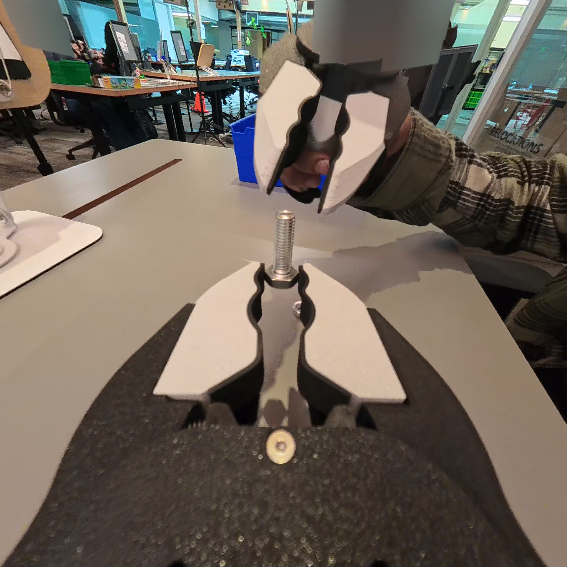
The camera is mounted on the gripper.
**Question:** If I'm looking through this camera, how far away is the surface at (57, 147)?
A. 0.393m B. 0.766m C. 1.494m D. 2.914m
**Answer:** D

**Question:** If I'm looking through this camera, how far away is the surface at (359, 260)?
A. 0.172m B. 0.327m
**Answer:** B

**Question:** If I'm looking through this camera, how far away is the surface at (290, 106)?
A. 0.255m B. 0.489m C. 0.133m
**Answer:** C

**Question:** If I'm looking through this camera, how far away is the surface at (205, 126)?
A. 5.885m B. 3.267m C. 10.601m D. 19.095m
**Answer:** B

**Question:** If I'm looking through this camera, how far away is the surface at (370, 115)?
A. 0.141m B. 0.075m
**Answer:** A

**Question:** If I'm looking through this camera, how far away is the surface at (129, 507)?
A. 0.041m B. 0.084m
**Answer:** A

